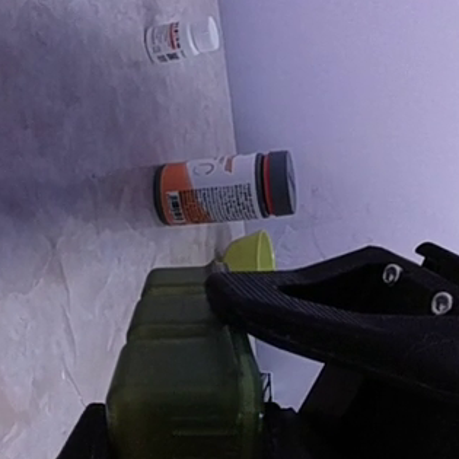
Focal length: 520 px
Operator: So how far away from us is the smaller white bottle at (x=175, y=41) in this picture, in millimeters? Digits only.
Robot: 433
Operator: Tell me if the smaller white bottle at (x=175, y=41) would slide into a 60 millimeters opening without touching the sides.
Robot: yes
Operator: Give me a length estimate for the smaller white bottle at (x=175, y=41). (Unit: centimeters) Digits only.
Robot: 6.5
